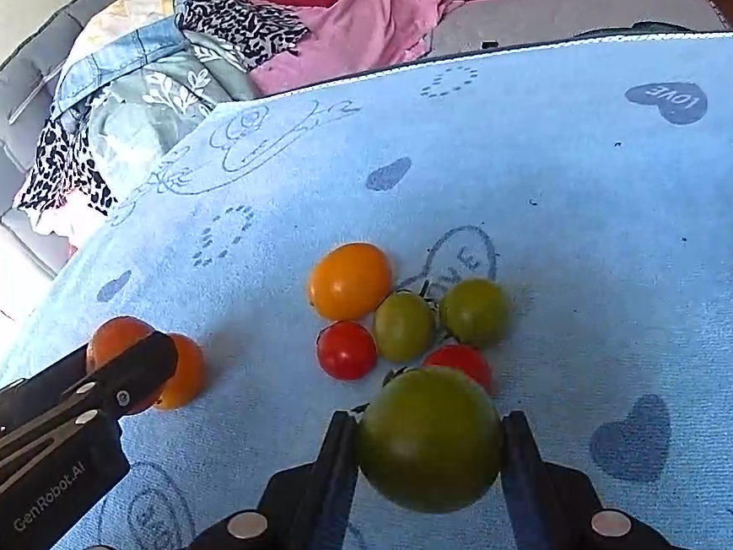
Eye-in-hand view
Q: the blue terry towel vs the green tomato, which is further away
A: The blue terry towel
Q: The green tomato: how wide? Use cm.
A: 3.2 cm
